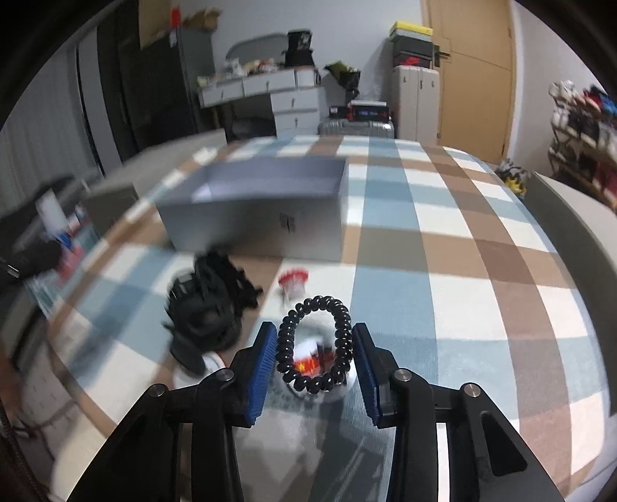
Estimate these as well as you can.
viewer distance to the spot at 489,146 (metres) ... 1.58
viewer distance to the spot at 231,130 (metres) ... 1.75
viewer distance to the spot at 230,350 (metres) ... 0.15
viewer distance to the spot at 441,272 (metres) ... 0.19
viewer distance to the spot at 256,108 (metres) ... 1.75
